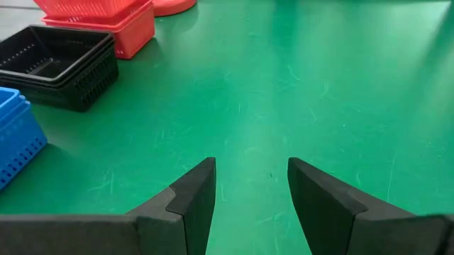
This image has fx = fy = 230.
Operator: Assuming x increases rightward, does the blue basket at (23,138) have a smaller x-coordinate than the image's centre pixel? Answer in JSON.
Robot: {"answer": "yes"}
Operator: Suppose the image is cut down the middle and the two halves trade places. Would the part of the red basket at (131,25) then sit in the left-hand half? Answer in JSON.
Robot: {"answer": "no"}
